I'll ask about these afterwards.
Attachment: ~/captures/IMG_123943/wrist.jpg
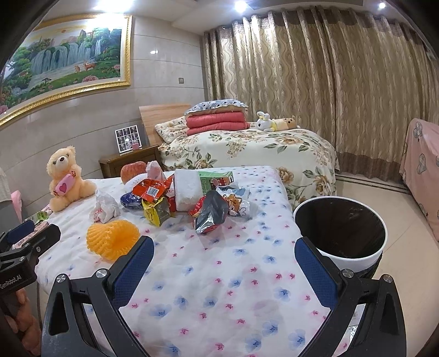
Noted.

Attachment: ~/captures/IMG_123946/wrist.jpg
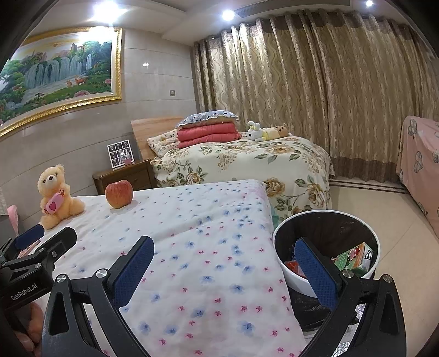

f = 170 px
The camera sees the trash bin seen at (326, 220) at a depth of 0.311 meters.
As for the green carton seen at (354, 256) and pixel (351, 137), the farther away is pixel (351, 137).
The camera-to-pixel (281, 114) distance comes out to 1.831 meters.
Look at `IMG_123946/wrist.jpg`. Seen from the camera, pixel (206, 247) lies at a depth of 0.248 meters.
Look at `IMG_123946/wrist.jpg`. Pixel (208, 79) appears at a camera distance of 2.146 meters.
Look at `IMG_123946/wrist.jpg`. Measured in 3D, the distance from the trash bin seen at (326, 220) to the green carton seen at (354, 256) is 0.120 meters.
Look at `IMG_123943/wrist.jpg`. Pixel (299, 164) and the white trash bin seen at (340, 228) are 0.602 meters apart.
